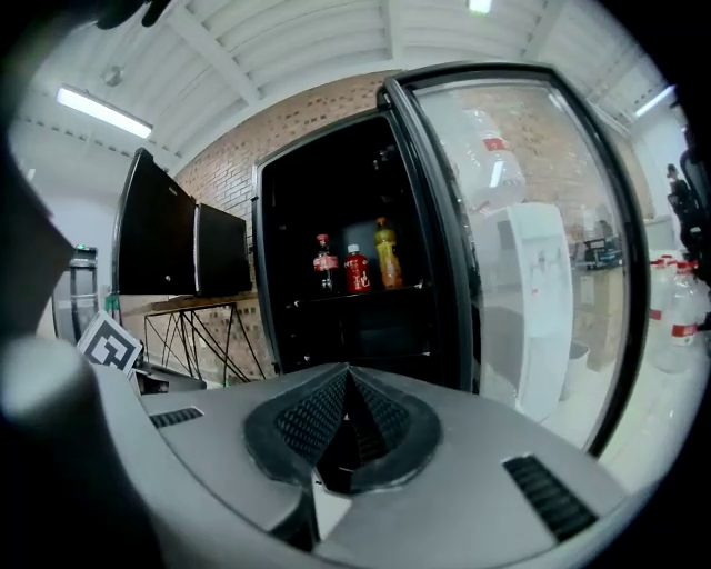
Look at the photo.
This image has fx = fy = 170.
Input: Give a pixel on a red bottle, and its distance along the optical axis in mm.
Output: (357, 271), 466mm
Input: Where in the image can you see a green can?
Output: no green can visible
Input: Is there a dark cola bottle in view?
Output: yes
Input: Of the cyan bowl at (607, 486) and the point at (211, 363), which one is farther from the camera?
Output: not in view
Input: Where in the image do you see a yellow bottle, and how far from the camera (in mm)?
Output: (384, 255), 491mm
